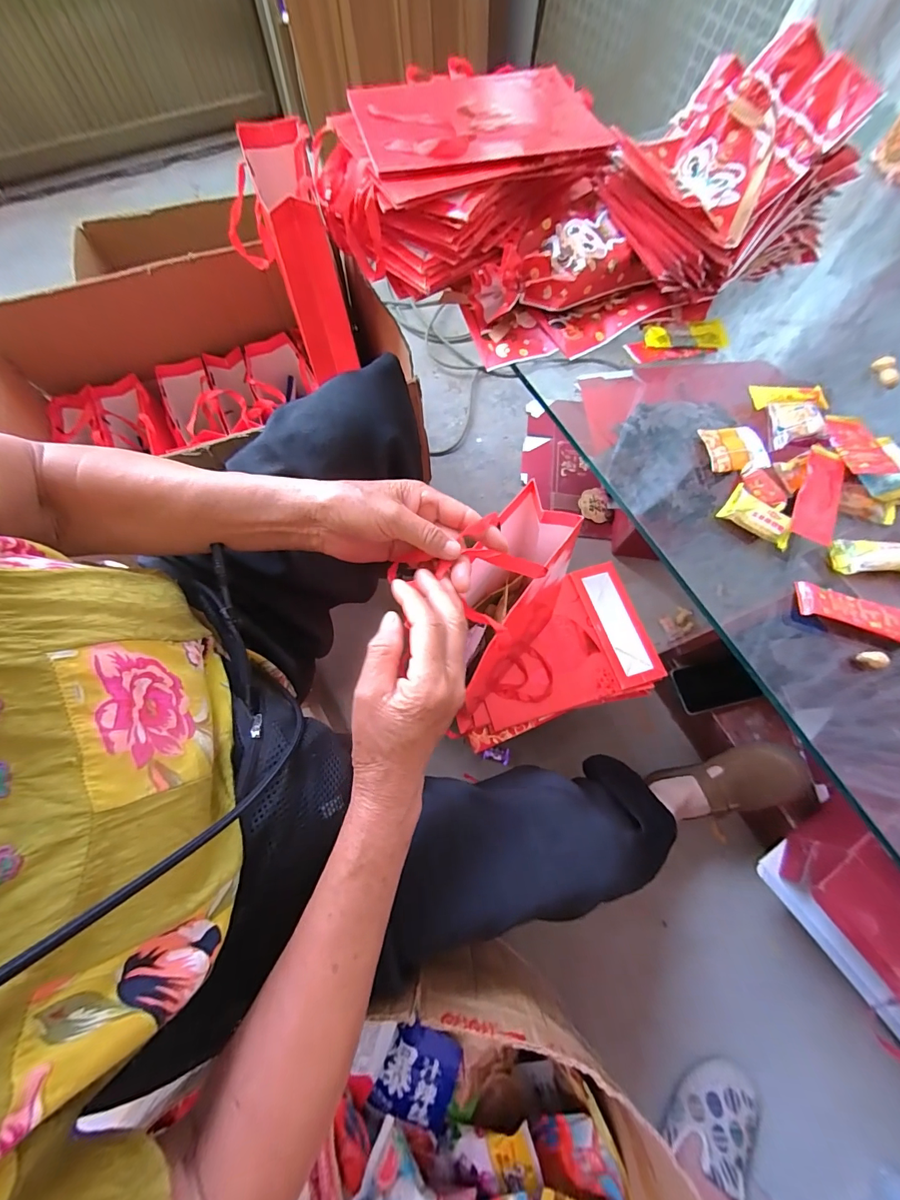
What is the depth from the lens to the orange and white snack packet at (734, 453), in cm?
40.5
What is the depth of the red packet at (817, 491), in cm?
37.6
